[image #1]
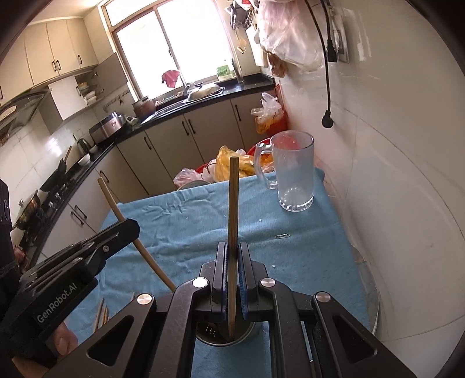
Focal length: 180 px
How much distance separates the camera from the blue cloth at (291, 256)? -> 295 mm
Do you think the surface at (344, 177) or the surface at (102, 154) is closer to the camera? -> The surface at (344, 177)
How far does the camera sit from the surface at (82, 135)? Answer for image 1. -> 1383 mm
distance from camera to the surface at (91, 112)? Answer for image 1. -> 1487 mm
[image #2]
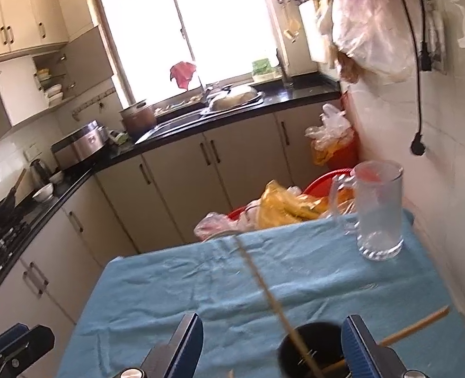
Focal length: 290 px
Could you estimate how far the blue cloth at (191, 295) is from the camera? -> 498 mm
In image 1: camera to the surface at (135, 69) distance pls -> 1361 mm
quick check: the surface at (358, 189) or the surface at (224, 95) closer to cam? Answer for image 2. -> The surface at (358, 189)
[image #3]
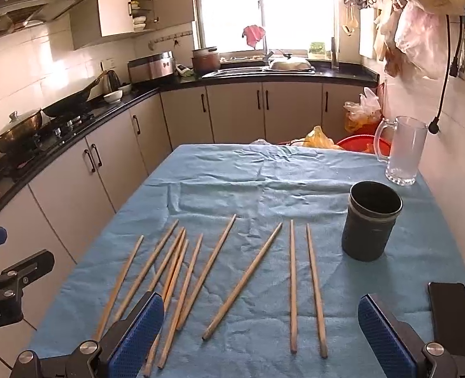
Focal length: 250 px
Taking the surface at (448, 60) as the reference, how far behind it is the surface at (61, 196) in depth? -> 505 mm
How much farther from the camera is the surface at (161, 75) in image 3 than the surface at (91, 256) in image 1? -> 1540 mm
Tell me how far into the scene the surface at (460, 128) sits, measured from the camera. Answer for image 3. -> 456 mm
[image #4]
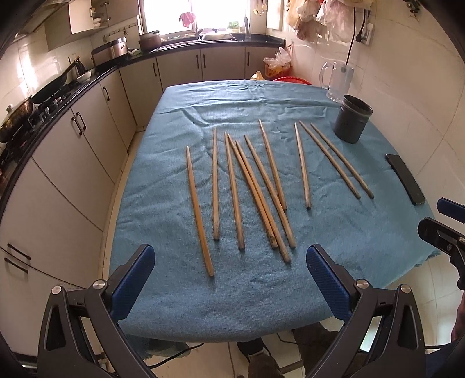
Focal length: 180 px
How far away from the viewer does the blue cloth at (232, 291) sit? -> 182 mm
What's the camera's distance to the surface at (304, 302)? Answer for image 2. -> 405 mm
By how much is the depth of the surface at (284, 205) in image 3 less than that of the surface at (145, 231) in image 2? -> 1325 mm
